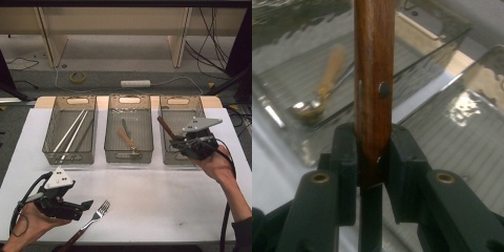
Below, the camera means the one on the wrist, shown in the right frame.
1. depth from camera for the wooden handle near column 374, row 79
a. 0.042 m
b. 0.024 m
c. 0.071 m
c
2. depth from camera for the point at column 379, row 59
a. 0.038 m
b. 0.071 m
b
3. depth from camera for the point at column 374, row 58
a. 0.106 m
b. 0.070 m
b
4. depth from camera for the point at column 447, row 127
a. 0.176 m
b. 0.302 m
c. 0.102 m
b
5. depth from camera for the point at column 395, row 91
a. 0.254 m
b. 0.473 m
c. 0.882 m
a
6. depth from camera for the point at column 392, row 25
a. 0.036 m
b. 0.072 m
b
